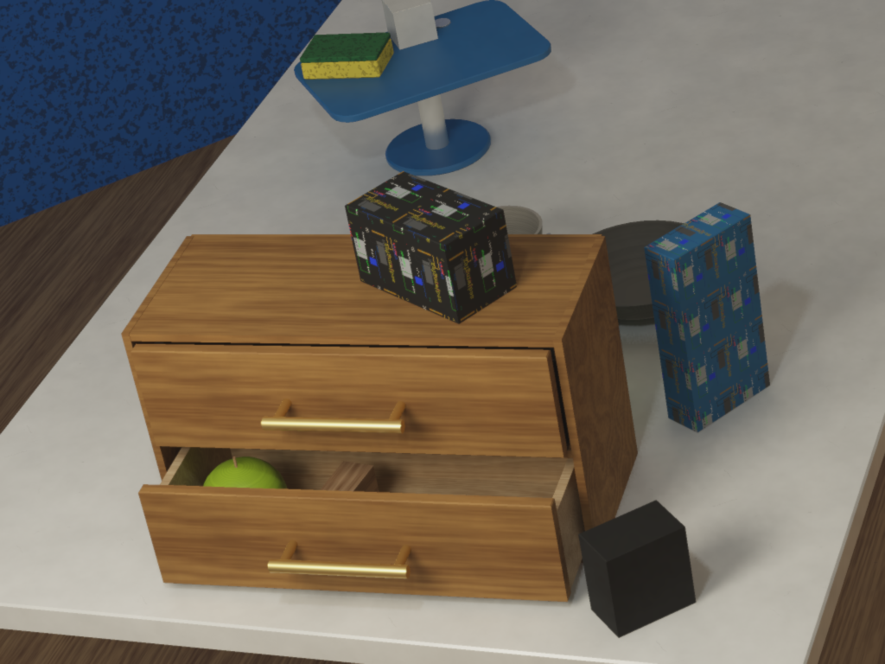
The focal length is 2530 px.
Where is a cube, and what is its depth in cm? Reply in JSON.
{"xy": [410, 22], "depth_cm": 271.7}
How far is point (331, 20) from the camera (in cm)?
310.0
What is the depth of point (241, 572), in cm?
213.5
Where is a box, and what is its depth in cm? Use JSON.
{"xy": [431, 246], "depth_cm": 200.6}
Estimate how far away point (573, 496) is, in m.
2.074
